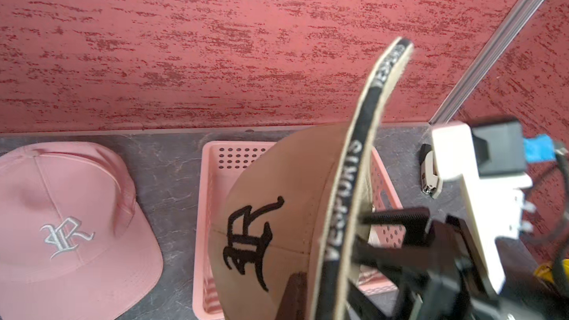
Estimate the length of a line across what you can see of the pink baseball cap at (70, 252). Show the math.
Physical size ≈ 23.6 cm
Edge pixels: (6, 154), (114, 319)
Size in the image = √((114 − 6)² + (319 − 154)²) = 197 px
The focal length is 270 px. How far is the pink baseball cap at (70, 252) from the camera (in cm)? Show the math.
Depth = focal length × physical size ÷ size in the image = 270 × 23.6 ÷ 197 = 32.3 cm
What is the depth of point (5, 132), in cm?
48.1
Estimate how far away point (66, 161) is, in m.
0.35
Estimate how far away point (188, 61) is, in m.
0.49
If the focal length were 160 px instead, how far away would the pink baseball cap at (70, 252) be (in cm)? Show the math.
Depth = focal length × physical size ÷ size in the image = 160 × 23.6 ÷ 197 = 19.2 cm
